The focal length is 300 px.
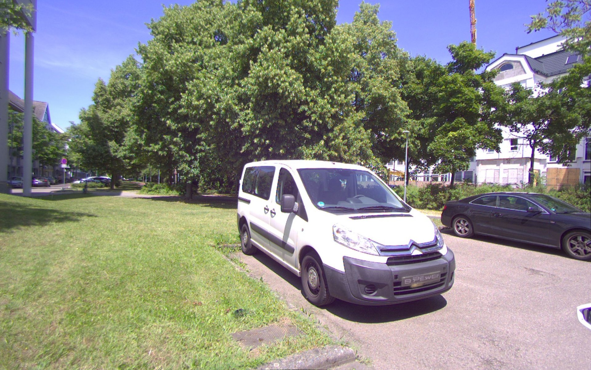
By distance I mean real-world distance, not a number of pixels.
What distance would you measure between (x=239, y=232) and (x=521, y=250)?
21.6 feet

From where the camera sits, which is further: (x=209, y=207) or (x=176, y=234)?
(x=209, y=207)

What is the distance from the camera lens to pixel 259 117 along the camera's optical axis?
12398 millimetres

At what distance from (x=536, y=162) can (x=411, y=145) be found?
3471 centimetres

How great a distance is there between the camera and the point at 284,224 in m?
4.41

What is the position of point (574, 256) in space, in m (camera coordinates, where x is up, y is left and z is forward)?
(-1.45, -5.98, 6.55)

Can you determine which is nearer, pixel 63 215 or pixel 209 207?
pixel 63 215

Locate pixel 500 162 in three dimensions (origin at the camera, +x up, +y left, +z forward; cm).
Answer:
(350, -2969, 4448)

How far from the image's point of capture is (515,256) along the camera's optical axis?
21.4 feet

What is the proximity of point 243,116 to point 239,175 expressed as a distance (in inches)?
270

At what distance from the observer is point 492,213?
8.19 metres

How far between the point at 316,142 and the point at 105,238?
874cm

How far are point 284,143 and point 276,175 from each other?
27.0 ft

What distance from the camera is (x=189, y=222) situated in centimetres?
901

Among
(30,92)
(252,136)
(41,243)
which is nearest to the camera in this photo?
(41,243)

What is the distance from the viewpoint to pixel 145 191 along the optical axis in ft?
83.3

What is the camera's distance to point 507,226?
7.81 metres

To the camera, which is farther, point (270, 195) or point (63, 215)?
point (63, 215)

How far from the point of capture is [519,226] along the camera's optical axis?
751 centimetres

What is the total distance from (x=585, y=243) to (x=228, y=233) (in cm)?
787

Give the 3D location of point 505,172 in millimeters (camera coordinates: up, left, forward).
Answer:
(2006, -30032, 43865)

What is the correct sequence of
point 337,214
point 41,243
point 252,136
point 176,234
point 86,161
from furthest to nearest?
1. point 86,161
2. point 252,136
3. point 176,234
4. point 41,243
5. point 337,214

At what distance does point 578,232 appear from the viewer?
6.57 metres
